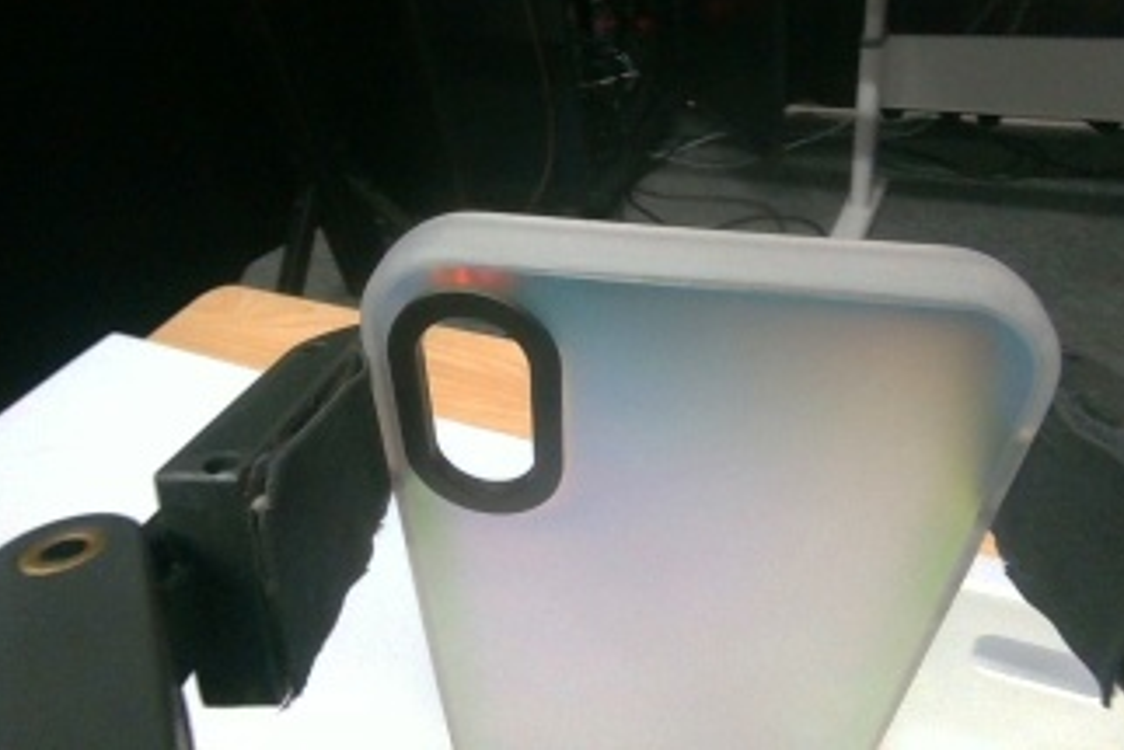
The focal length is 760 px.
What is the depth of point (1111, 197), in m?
1.60
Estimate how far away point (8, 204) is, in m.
1.01
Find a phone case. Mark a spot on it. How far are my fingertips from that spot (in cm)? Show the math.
Where the fingertips would meet: at (658, 387), depth ≈ 11.2 cm
Phone case: at (685, 591), depth ≈ 9.1 cm
Forward = object depth − fingertip depth = 9.1 − 11.2 = -2.1 cm
Right of the fingertips ≈ 0.2 cm
Down from the fingertips ≈ 2.3 cm
Straight-line distance = √(forward² + right² + down²) = √((-2.1)² + 0.2² + 2.3²) = 3.1 cm
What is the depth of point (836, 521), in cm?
8.4
